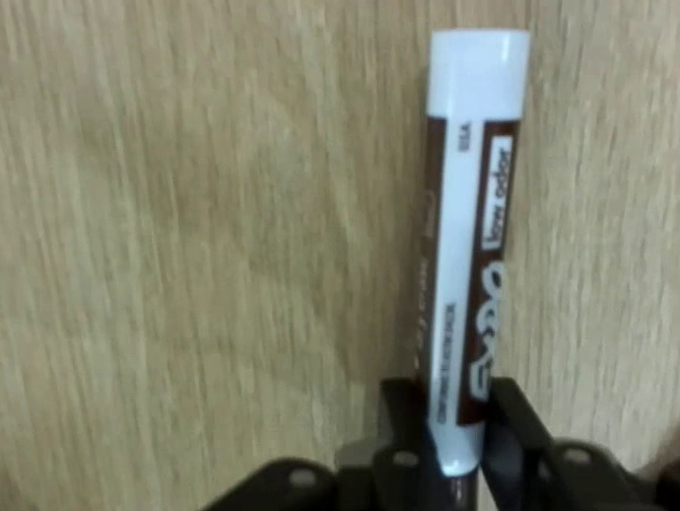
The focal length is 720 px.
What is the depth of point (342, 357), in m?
0.17
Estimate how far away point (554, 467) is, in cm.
12.5
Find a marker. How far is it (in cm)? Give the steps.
Pixel: (468, 256)
Opposite edges: (453, 478), (480, 30)
Apparent size = √((480 - 453)² + (478 - 30)²) = 449 px
True size ≈ 8.9 cm
Depth = focal length · true size / apparent size = 720 · 8.9 / 449 = 14.3 cm
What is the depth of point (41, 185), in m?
0.16
